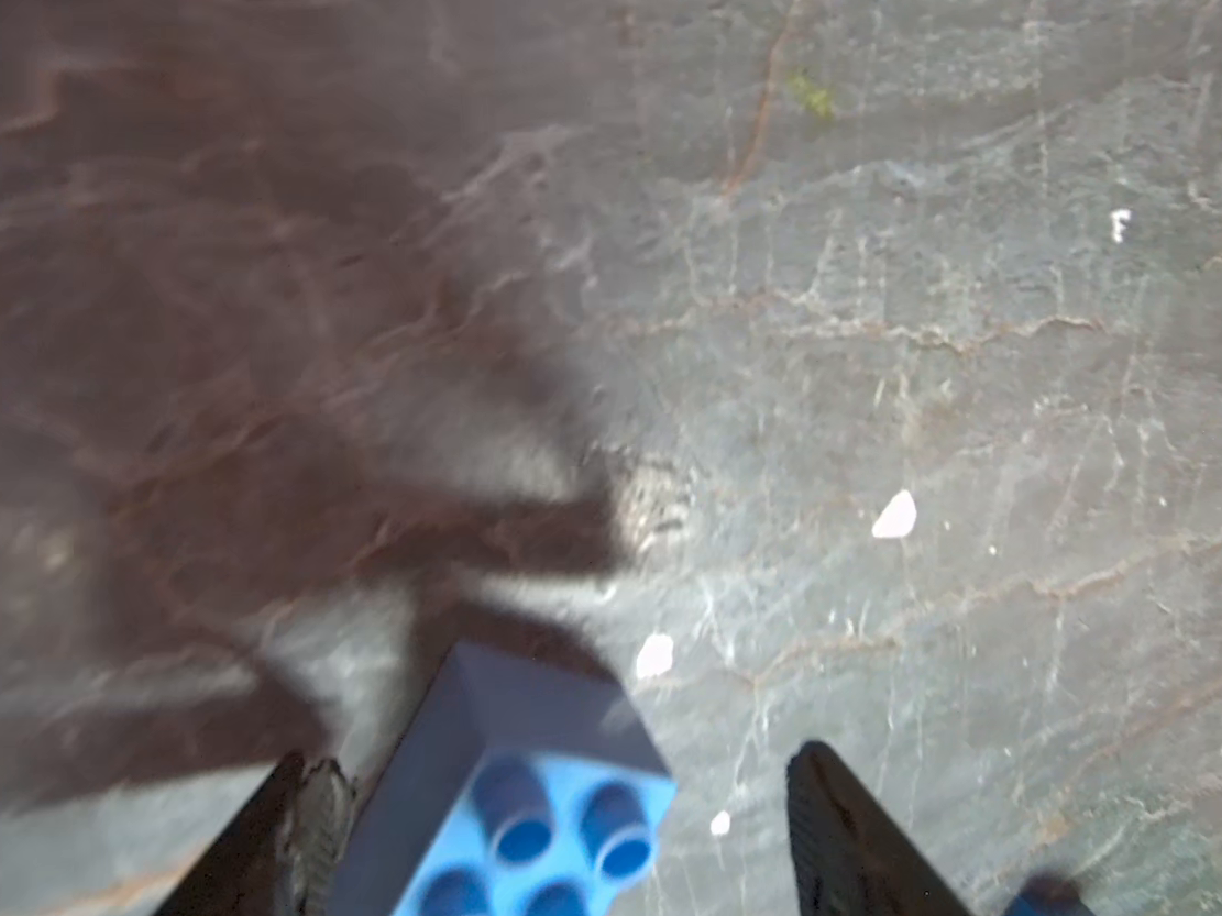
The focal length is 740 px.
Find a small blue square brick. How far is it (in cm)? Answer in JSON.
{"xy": [517, 806], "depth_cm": 8.9}
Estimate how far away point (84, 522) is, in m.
0.08
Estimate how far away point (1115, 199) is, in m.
0.12
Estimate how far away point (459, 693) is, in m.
0.10
